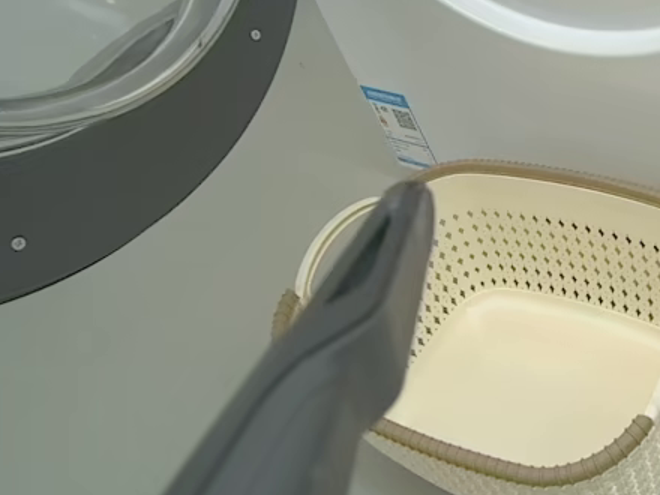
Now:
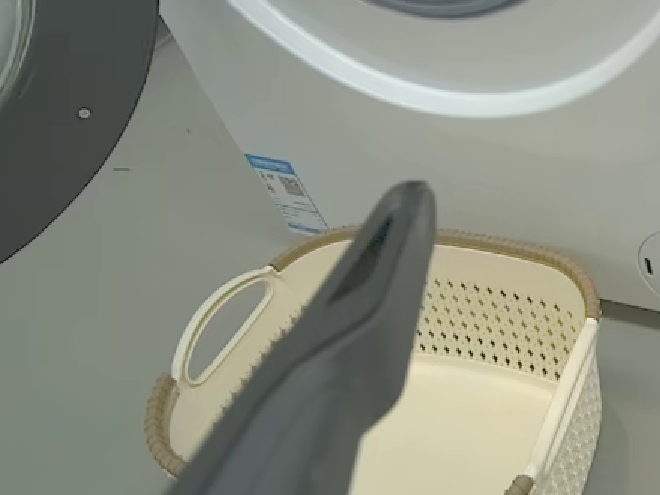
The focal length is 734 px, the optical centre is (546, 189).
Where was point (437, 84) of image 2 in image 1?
[560, 20]
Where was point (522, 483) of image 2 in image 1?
[643, 423]
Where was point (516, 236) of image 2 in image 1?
[630, 180]
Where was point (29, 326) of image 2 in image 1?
[152, 243]
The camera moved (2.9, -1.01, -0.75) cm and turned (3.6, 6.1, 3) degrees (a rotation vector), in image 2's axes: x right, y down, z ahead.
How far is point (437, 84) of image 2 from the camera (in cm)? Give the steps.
Match in image 1: (560, 20)
Lens distortion: small
Corrected for the turn = (560, 20) rotated by (-3.6, -6.1, -3) degrees = (474, 69)
Disparity in x = 474 - 437 = 37 px
Pixels from centre = 474 - 546 = -72 px
Depth = (focal length * move right - pixels from centre * move ahead) / disparity = (734 * 2.9 - (-72) * (-0.75)) / 37 = (2128.6 - 54) / 37 = 2074.6 / 37 = 56.1 cm
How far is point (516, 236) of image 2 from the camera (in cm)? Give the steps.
Match in image 1: (630, 180)
Lens distortion: small
Corrected for the turn = (630, 180) rotated by (-3.6, -6.1, -3) degrees = (552, 224)
Disparity in x = 552 - 516 = 36 px
Pixels from centre = 552 - 546 = 6 px
Depth = (focal length * move right - pixels from centre * move ahead) / disparity = (734 * 2.9 - 6 * (-0.75)) / 36 = (2128.6 - (-4.5)) / 36 = 2133.1 / 36 = 59.3 cm
